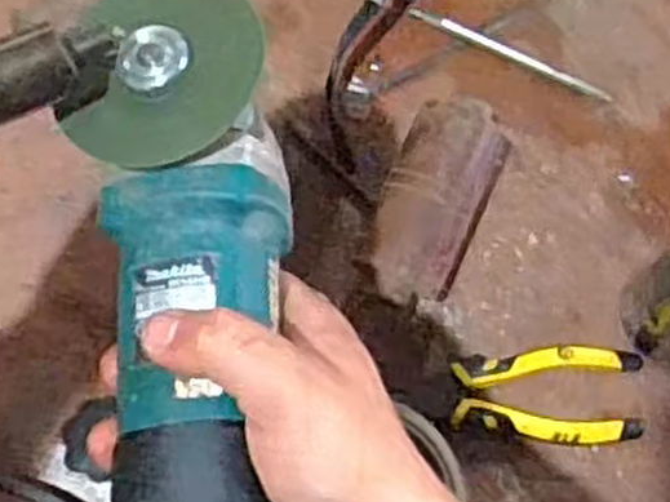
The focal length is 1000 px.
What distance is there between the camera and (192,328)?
36.0cm

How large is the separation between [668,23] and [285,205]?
38.3 centimetres

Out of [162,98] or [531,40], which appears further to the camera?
[531,40]

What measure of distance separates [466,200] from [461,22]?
141 millimetres

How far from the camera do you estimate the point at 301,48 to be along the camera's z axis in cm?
67.8

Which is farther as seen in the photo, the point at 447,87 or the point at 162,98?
the point at 447,87

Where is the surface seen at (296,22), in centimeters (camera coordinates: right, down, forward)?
(-2.6, -15.7, 68.2)

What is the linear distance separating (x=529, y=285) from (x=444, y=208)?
8.6 centimetres

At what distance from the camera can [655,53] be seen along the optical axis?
2.186ft

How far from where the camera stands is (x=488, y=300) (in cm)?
63.3

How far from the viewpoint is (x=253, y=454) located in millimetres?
362

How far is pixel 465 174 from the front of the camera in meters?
0.600

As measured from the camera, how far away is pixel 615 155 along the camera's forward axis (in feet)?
2.128

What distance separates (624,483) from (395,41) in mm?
318

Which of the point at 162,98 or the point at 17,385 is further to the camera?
the point at 17,385

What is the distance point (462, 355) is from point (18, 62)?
1.131 feet

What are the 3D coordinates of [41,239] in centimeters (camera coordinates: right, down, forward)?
(-18.4, -0.8, 64.9)

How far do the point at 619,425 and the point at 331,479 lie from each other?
299mm

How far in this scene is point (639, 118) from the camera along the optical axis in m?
0.653

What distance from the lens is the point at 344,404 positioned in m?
0.360

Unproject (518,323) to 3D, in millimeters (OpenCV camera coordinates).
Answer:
(115, 45, 628)
